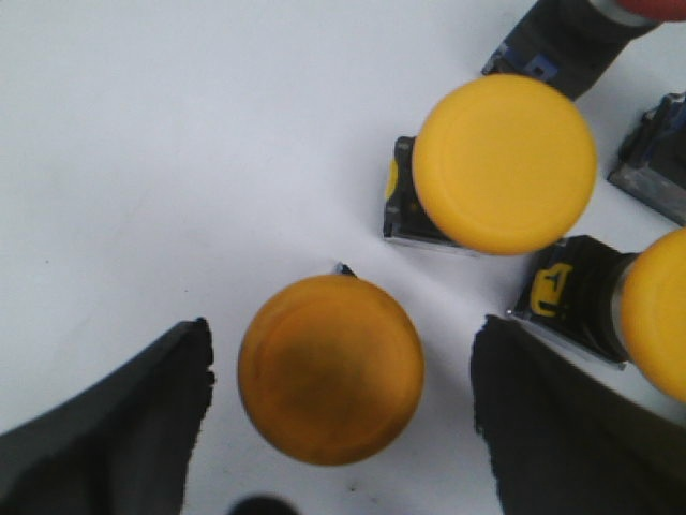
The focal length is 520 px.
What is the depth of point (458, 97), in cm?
11.3
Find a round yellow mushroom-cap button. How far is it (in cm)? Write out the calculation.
Position in the image: (504, 156)
Endpoints: (424, 124), (586, 205)
Span in the image = sqrt((586 - 424)^2 + (205 - 124)^2) = 181 px
Physical span: about 3.8 cm
Distance from the camera = focal length * physical span / span in the image = 520 * 3.8 / 181 = 10.9 cm
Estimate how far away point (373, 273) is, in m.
0.18
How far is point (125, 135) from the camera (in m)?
0.18
